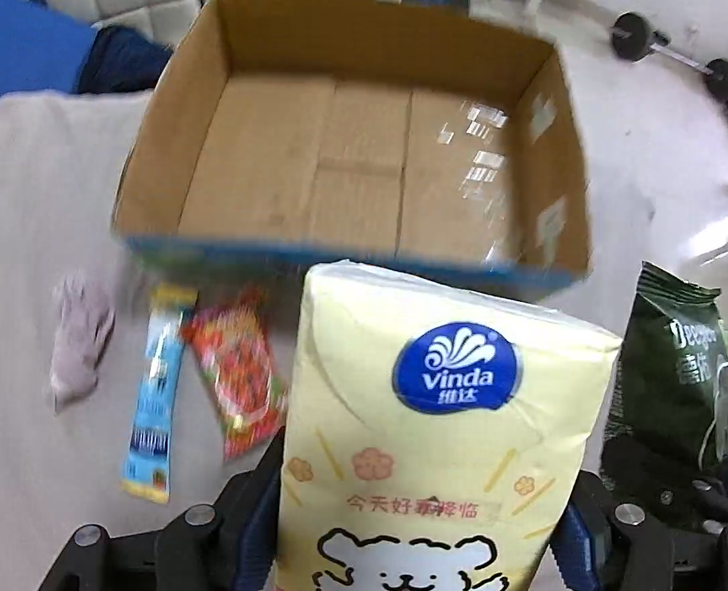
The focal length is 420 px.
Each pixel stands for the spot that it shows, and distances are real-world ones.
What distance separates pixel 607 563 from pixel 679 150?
6.698 ft

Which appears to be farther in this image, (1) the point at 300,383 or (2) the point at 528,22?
(2) the point at 528,22

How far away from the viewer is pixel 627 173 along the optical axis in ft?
4.215

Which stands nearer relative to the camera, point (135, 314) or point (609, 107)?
point (135, 314)

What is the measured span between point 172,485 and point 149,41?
0.881 metres

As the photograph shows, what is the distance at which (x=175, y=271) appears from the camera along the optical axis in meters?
0.276

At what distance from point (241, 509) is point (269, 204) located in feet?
0.872

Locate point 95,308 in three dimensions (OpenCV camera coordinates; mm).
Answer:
(-213, 7, 278)

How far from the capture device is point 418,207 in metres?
0.322

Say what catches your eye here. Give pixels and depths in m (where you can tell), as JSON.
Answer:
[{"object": "green pouch", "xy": [670, 384]}, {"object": "blue stick pack", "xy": [153, 398], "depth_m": 0.258}, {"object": "grey cloth", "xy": [79, 344], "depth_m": 0.268}, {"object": "yellow Vinda tissue pack", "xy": [434, 452], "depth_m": 0.071}, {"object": "red snack bag", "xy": [237, 378], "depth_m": 0.264}]

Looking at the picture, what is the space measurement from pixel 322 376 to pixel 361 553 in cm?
4.0

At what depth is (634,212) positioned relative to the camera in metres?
0.354

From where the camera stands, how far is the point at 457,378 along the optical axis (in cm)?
6.9

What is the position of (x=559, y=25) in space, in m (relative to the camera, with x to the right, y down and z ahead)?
(0.888, -1.329, 1.520)

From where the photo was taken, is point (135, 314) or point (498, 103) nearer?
point (135, 314)

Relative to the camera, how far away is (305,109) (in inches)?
13.23

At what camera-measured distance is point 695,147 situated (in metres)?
1.422

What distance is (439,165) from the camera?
0.333 m
